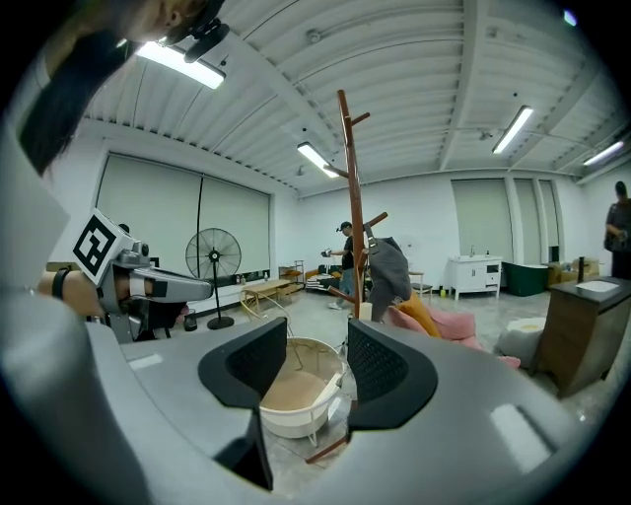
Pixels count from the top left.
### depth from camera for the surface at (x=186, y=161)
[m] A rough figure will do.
The depth is 1.8 m.

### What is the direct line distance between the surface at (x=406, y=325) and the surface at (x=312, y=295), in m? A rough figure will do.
3.1 m or so.

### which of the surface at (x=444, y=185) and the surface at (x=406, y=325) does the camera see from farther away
Looks like the surface at (x=444, y=185).

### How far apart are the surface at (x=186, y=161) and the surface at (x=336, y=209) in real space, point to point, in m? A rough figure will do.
Close to 3.5 m.

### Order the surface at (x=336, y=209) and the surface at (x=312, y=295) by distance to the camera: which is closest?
The surface at (x=312, y=295) is in front.

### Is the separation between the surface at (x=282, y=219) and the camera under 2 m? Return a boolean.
False

